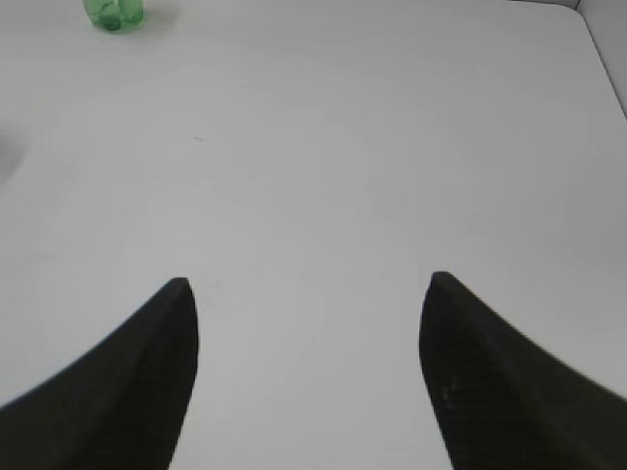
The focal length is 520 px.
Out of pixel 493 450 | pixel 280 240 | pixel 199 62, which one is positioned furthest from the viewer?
pixel 199 62

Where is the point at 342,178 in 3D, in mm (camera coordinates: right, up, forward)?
(25, 49, 447)

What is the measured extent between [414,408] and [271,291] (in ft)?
0.412

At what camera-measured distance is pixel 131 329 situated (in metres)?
0.094

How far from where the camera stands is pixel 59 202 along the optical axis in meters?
0.421

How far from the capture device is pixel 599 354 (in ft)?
1.188

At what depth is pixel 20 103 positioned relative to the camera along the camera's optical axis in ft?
1.598

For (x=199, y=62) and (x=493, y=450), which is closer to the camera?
(x=493, y=450)

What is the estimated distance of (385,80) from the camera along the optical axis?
530 mm

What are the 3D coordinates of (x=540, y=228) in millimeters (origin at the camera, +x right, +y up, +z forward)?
(185, 5, 424)

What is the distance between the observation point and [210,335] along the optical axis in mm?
359

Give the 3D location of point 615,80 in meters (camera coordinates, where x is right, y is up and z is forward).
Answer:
(0.316, 0.162, 0.538)

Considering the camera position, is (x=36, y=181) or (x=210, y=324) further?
(x=36, y=181)

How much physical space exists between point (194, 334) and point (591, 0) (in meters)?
0.667

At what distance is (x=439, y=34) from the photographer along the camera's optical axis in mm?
581

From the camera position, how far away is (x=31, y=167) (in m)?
0.441

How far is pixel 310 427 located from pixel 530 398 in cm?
27.3

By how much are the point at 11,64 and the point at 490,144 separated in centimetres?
47.6

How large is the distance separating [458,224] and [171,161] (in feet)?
0.818

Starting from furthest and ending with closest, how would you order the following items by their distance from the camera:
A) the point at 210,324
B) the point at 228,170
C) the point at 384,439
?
the point at 228,170 > the point at 210,324 > the point at 384,439

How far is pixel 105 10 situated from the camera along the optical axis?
1.768ft

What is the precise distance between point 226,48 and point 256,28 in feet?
0.160

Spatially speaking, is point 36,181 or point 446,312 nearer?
point 446,312
